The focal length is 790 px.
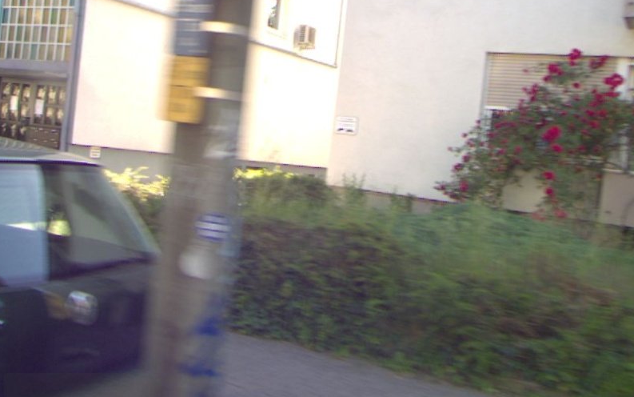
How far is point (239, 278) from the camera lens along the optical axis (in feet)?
21.6

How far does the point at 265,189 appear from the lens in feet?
29.3

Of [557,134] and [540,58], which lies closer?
[557,134]

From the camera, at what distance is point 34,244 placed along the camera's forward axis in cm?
289

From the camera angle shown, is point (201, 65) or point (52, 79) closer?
point (201, 65)

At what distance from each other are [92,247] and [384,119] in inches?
432

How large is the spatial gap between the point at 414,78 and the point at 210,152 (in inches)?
449

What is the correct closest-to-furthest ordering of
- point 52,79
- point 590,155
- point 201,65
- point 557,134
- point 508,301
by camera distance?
point 201,65 → point 508,301 → point 557,134 → point 590,155 → point 52,79

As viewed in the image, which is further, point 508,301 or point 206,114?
point 508,301

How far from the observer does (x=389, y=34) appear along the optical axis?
45.0 ft

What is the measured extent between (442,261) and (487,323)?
3.98 feet

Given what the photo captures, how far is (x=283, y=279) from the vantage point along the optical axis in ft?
21.2

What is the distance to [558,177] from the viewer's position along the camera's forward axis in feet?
35.1

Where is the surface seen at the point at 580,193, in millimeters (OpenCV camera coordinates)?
(3898, -85, 12359)

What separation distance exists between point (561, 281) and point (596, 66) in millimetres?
6312

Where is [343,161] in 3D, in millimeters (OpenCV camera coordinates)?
(447, -632, 14100)

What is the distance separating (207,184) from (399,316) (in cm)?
378

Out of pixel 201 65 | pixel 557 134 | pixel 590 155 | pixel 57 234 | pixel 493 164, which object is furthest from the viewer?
pixel 590 155

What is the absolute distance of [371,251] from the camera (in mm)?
6223

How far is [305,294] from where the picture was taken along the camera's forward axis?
634 centimetres

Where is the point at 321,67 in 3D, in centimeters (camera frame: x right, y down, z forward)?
(12, -415, 2616)

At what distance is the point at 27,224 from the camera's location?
273 cm

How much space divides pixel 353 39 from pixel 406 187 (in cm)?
270
